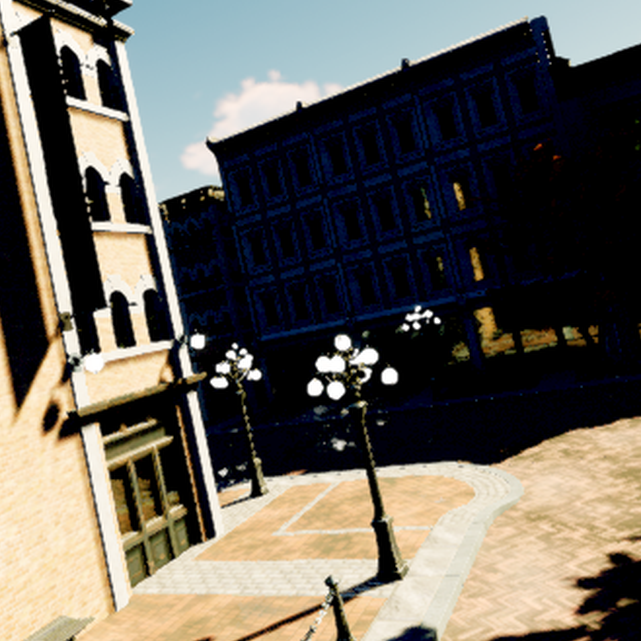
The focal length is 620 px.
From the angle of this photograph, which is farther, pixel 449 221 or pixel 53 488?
pixel 449 221

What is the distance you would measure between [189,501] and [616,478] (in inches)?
331

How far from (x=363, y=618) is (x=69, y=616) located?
15.1 feet

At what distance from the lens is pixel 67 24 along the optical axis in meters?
12.0

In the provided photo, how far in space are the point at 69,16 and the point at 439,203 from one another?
57.0 ft

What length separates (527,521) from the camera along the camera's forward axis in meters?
11.2

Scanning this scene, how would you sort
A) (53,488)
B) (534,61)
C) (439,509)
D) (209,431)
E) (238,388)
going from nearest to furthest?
(53,488), (439,509), (238,388), (534,61), (209,431)

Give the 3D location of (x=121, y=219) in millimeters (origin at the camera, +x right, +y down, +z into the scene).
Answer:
(-4107, -2111, 12485)

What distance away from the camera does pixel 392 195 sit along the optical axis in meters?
27.1

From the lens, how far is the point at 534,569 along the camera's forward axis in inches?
368

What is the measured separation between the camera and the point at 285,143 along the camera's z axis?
28.8 m

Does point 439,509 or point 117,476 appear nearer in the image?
point 117,476

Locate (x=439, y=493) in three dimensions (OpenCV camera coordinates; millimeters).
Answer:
(2461, 3611, 13543)

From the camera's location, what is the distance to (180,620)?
379 inches

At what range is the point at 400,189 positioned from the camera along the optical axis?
26.8 meters

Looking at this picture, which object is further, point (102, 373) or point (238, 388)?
point (238, 388)

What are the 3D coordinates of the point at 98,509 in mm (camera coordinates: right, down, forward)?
(-3761, 3149, 10442)

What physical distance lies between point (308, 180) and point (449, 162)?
21.3 feet

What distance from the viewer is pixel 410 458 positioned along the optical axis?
1702 cm

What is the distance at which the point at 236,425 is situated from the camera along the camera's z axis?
28.8 metres

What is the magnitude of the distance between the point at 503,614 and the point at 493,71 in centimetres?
2192

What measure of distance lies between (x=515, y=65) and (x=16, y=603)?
24.2m

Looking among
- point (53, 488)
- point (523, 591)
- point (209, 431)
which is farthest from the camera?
point (209, 431)
